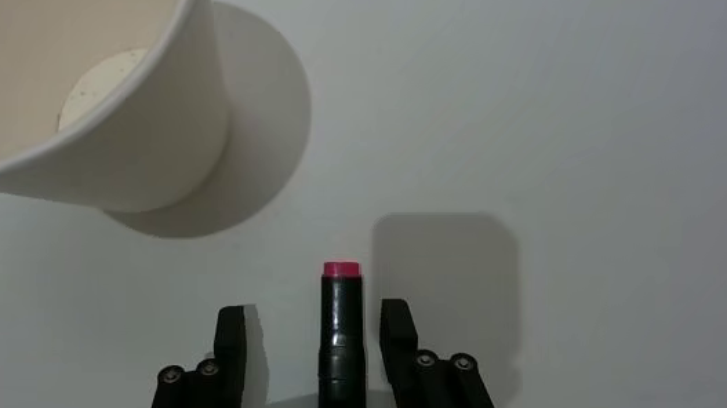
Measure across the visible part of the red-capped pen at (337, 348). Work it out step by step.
Physical span ≈ 1.5 cm
Opposite edges: (320, 348), (364, 348)
Span in the image = 364 - 320 = 44 px
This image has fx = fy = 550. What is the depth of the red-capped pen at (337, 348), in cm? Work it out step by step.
Depth = focal length · physical span / span in the image = 550 · 1.5 / 44 = 18.8 cm
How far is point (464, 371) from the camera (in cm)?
14.1
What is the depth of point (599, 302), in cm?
19.3
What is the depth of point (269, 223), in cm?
19.9
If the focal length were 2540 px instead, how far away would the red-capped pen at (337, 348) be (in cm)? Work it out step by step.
Depth = focal length · physical span / span in the image = 2540 · 1.5 / 44 = 86.6 cm
